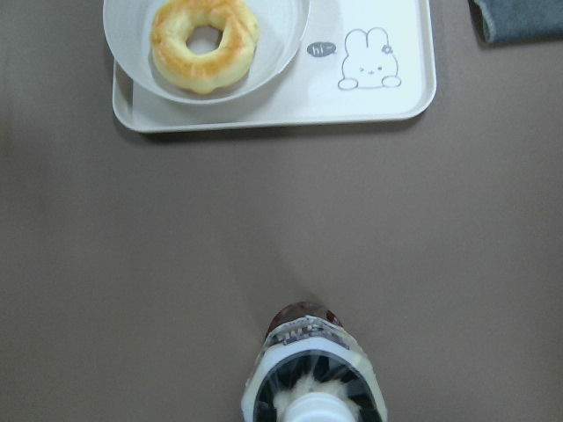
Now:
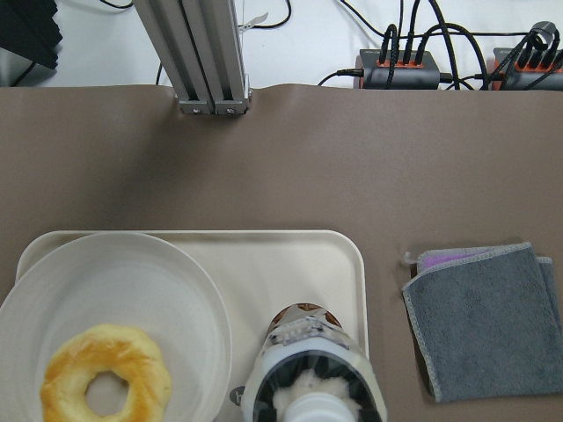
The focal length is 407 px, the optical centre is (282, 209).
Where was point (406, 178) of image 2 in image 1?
out of view
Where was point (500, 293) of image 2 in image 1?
out of view
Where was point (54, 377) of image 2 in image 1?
[162, 21]
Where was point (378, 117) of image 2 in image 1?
out of view
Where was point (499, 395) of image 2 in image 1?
[548, 29]
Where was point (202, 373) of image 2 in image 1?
[283, 30]
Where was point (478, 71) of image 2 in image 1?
out of view
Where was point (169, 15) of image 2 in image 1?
out of view
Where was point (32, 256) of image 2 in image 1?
out of view
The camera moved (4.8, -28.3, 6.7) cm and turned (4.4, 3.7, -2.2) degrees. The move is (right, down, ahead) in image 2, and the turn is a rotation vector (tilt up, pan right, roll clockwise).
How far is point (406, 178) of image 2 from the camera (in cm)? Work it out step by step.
In image 1: out of view, so can't triangulate
Estimated depth ≈ 39.1 cm
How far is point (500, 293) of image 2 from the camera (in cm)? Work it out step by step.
In image 1: out of view, so can't triangulate
Estimated depth ≈ 35.7 cm
